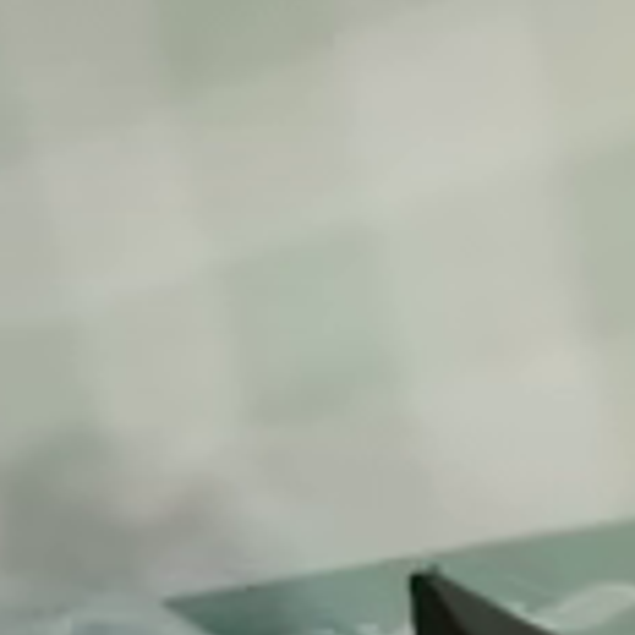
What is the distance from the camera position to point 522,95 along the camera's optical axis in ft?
0.891

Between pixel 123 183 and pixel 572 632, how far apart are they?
5.88 inches

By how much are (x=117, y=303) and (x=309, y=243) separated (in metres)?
0.054

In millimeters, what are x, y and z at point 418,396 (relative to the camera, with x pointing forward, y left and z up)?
(293, -23, -18)

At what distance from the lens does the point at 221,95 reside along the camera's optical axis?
0.293 metres

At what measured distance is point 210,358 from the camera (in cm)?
30.9

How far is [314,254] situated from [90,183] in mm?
61

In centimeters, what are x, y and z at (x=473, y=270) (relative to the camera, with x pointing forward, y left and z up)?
(28.3, -3.4, 1.0)

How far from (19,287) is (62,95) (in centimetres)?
5.2

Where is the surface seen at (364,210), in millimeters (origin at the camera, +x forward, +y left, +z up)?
(288, -10, 24)

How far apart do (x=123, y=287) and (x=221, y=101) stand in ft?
0.176

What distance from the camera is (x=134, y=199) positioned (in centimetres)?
30.7

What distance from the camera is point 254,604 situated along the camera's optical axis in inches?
12.60

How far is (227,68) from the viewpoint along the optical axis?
0.291 m

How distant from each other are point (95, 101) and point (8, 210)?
0.039 m

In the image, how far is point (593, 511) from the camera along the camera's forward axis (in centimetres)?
28.5

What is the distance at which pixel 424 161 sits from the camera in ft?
0.923

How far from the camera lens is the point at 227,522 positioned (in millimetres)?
318
